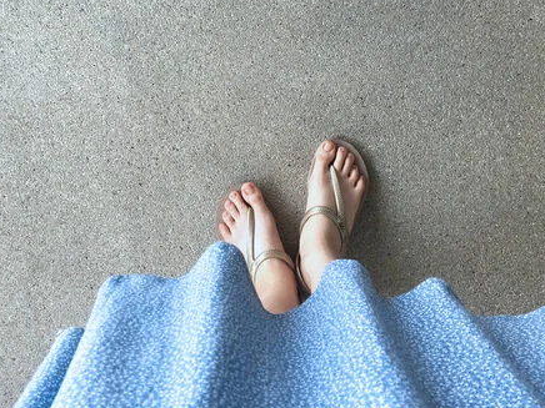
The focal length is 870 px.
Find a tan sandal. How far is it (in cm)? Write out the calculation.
Location: (331, 212)
Endpoints: (303, 290), (354, 147)
Size in pixels = √((354 - 303)² + (290 - 147)²) = 152 px
Actual size ≈ 21.5 cm
Distance from the camera = focal length · actual size / size in pixels = 870 · 21.5 / 152 = 123.1 cm
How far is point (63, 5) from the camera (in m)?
1.279
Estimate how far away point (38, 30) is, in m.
1.283
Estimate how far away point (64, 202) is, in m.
1.281
